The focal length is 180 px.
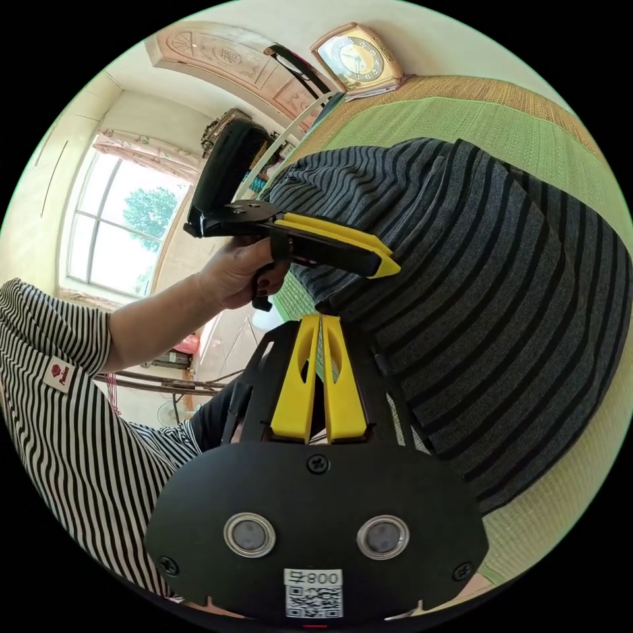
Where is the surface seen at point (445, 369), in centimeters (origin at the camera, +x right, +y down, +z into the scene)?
(9.2, 3.5, 11.4)

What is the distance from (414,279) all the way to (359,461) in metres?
0.148

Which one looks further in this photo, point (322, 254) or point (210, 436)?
point (210, 436)

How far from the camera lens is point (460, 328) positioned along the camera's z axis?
0.115 m

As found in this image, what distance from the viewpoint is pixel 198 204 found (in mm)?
122

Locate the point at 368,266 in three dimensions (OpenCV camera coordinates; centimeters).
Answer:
(3.7, -4.2, 13.3)

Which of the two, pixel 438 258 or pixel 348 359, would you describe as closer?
pixel 348 359

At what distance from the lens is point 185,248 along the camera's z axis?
178.3 centimetres

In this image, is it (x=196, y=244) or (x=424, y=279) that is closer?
(x=424, y=279)

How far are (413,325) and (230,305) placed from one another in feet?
0.570

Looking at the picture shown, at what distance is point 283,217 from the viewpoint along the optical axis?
0.141 m

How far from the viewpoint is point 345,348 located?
9.2 centimetres

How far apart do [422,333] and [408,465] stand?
0.111 meters

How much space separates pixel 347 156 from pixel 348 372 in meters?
0.332

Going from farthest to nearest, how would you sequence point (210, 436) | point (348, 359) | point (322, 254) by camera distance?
point (210, 436) → point (322, 254) → point (348, 359)

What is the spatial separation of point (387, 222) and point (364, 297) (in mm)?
91

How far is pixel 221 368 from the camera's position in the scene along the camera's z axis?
1.429m

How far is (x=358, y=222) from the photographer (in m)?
0.193

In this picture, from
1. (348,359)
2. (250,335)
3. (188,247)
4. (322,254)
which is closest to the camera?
(348,359)

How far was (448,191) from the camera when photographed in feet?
0.423

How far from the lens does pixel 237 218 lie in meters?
0.124

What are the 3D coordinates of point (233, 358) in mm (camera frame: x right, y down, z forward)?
(-645, 273, 1290)
